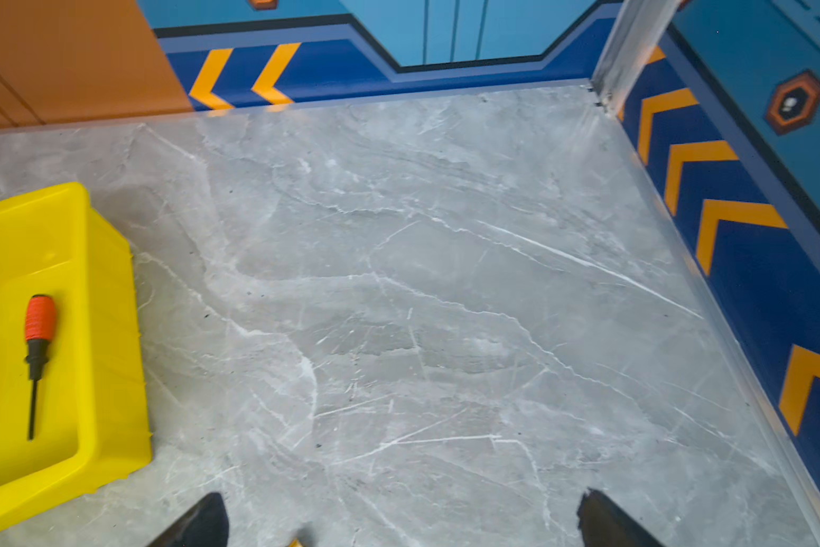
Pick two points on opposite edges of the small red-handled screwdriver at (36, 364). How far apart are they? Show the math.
True size ≈ 12.1 cm
Edges: (30, 440), (43, 294)
Size in the image = sqrt((43 - 30)^2 + (440 - 294)^2) = 147 px
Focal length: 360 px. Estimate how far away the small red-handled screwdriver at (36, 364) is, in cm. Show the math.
Depth = focal length * true size / size in the image = 360 * 12.1 / 147 = 29.6 cm
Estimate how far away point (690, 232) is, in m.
0.417
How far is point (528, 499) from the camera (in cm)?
27.1
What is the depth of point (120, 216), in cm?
39.5
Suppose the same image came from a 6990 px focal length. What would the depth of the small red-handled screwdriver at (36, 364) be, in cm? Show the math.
Depth = focal length * true size / size in the image = 6990 * 12.1 / 147 = 575.4 cm
